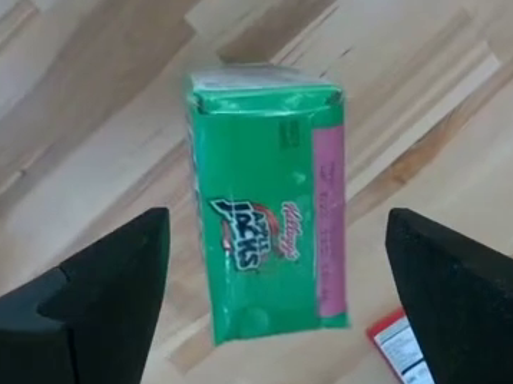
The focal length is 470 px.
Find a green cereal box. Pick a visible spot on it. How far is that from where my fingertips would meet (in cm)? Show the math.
Where the fingertips would meet: pixel (285, 231), depth ≈ 11.0 cm
Green cereal box: pixel (265, 111), depth ≈ 11.4 cm
Ahead = object depth - fingertip depth = 11.4 - 11.0 = 0.4 cm
Right of the fingertips ≈ -0.4 cm
Down from the fingertips ≈ -2.9 cm
Distance = √(ahead² + right² + down²) = √(0.4² + (-0.4)² + (-2.9)²) = 3.0 cm
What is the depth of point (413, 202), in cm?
26.5
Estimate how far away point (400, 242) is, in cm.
9.9
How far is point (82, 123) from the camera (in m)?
0.231
